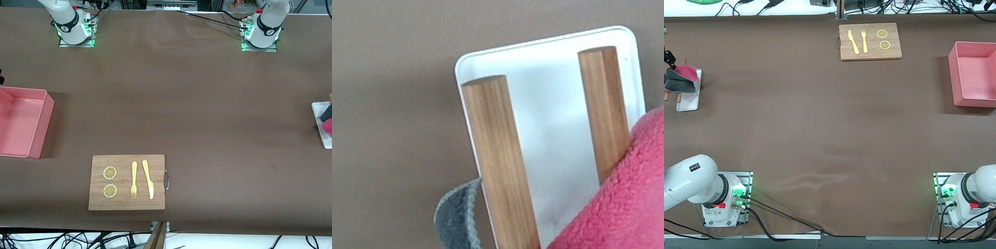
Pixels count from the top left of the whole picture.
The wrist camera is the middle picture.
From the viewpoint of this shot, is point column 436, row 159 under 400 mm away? Yes.
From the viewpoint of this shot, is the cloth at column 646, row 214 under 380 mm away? Yes.
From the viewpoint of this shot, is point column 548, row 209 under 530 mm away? Yes.
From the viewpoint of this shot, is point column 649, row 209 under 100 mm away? No.
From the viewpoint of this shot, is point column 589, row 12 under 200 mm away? No.
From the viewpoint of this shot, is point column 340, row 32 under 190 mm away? No.
